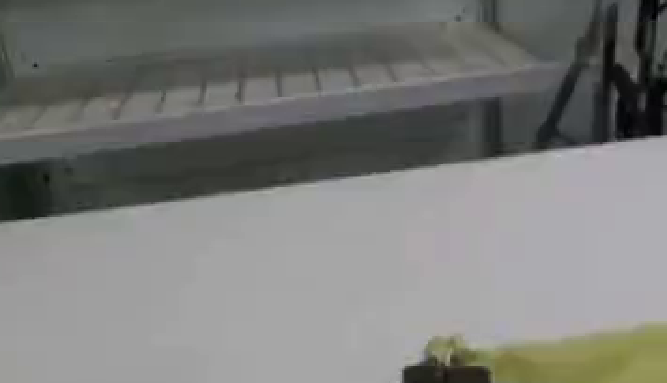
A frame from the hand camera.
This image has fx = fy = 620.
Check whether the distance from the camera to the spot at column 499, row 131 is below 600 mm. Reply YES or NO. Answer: NO
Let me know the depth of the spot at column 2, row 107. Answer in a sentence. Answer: Looking through the camera, the spot at column 2, row 107 is about 1023 mm away.
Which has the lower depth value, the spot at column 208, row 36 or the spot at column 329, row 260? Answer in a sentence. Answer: When the spot at column 208, row 36 and the spot at column 329, row 260 are compared by distance to the camera, the closer is the spot at column 329, row 260.
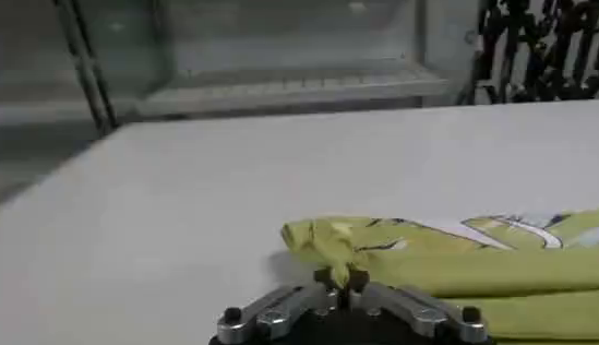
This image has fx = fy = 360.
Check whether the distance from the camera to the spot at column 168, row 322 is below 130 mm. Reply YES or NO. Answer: NO
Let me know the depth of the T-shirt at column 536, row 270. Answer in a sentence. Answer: Looking through the camera, the T-shirt at column 536, row 270 is about 218 mm away.
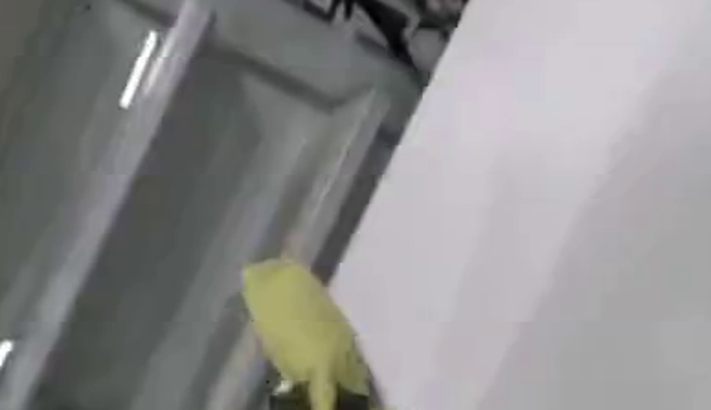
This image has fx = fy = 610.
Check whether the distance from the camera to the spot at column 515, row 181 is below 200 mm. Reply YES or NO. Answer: NO
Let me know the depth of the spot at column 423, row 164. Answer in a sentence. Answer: Looking through the camera, the spot at column 423, row 164 is about 593 mm away.
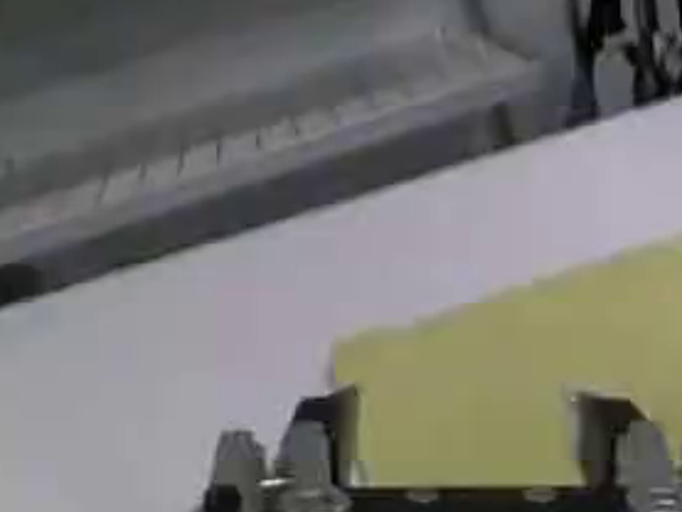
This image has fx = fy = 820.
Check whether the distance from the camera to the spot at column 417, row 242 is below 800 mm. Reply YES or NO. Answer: YES
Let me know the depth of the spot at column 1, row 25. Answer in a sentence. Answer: Looking through the camera, the spot at column 1, row 25 is about 1365 mm away.
